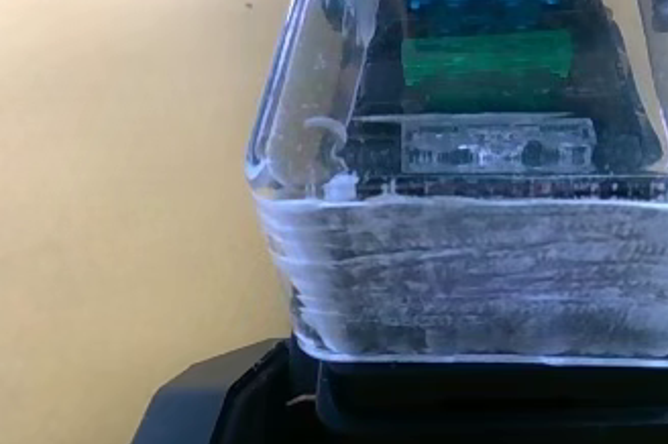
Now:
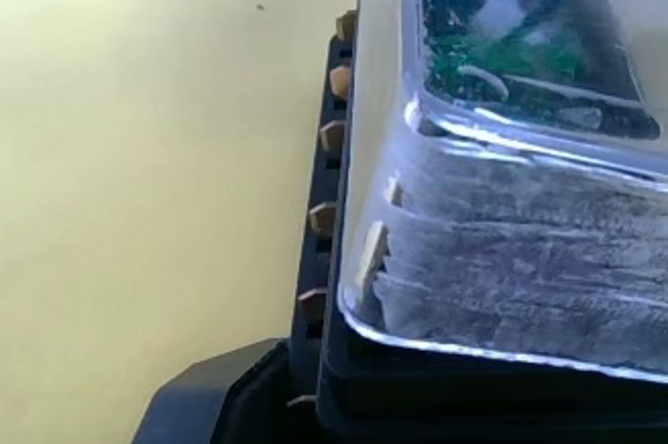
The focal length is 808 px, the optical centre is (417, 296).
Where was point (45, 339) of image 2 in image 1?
[41, 334]
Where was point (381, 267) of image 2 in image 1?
moved
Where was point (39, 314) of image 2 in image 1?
[34, 310]
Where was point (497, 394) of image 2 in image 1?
[501, 385]
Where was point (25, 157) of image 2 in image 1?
[17, 153]
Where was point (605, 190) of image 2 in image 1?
moved
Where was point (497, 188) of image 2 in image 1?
moved
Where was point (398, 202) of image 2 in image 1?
moved
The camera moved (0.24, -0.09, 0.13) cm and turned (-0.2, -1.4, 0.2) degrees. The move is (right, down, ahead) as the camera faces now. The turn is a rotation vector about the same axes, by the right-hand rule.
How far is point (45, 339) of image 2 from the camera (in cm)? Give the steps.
Same point in image 1: (41, 334)
Lens distortion: small
With the camera's turn undone = (41, 334) rotated by (0.2, 1.4, -0.2) degrees = (65, 332)
Parallax in x = 65 - 45 = 20 px
Pixels from centre = 65 - 417 = -352 px
Depth = (focal length * move right - pixels from centre * move ahead) / parallax = (808 * 0.24 - (-352) * 0.13) / 20 = (193.92 - (-45.76)) / 20 = 239.68 / 20 = 12.0 cm
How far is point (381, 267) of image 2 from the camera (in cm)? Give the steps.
Same point in image 1: it moved, so can't triangulate
Depth by eye: about 7.2 cm
